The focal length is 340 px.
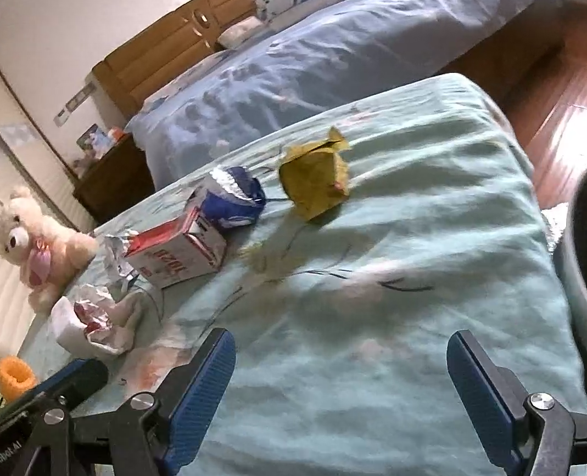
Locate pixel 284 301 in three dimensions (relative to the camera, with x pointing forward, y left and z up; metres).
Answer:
(0.202, 0.006, -0.038)

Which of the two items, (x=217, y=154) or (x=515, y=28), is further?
(x=515, y=28)

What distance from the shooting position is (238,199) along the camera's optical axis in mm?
269

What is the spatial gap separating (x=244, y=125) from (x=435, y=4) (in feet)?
1.943

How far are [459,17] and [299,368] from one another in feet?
3.031

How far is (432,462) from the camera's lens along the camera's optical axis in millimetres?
100

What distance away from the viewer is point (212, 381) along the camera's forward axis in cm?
9.6

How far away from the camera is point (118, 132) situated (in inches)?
78.58

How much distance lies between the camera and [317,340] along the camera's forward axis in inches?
6.75

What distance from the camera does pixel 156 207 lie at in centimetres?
48.5

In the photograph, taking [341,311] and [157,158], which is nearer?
[341,311]

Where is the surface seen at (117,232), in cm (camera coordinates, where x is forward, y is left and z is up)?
(53.3, 30.5, 1.1)

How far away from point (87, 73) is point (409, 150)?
2459mm

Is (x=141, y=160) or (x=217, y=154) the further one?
(x=141, y=160)

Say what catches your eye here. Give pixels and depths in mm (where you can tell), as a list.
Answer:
- orange foam sleeve (16, 374)
- crushed blue-and-white packet (235, 196): 269 mm
- mint-green bedspread (386, 361): 142 mm

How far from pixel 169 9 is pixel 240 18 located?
0.543 meters

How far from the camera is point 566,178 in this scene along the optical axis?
2.156 feet

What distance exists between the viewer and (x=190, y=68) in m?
1.958
